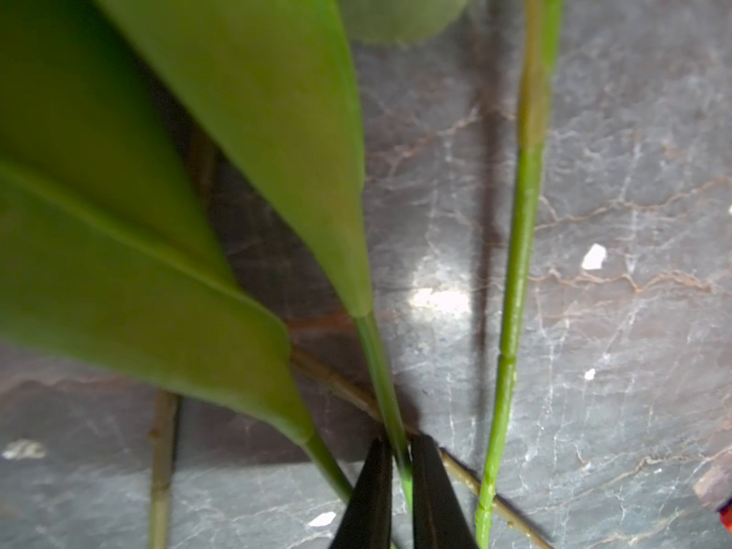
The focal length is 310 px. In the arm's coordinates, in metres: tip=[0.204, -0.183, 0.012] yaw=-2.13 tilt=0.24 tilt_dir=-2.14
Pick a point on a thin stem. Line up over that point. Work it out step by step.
Thin stem: pixel (163, 415)
Going straight down, the gripper lands at: (402, 452)
Gap right in the picture ≈ -0.057 m
Gap up in the picture ≈ 0.028 m
Picture right, in the arm's axes = (cos(yaw), sin(yaw)) = (cos(-2.13), sin(-2.13)) = (-0.531, -0.848)
Picture up, in the arm's axes = (-sin(yaw), cos(yaw)) = (0.848, -0.531)
Move = gap right × picture right + gap up × picture up = -0.057 × (-0.531, -0.848) + 0.028 × (0.848, -0.531) = (0.054, 0.033) m
Target = tip + move = (0.204, -0.183) + (0.054, 0.033) = (0.258, -0.150) m
Length of the move = √(0.054² + 0.033²) = 0.063 m
Already lined up (within 0.02 m)? 0.063 ≥ 0.02, so no
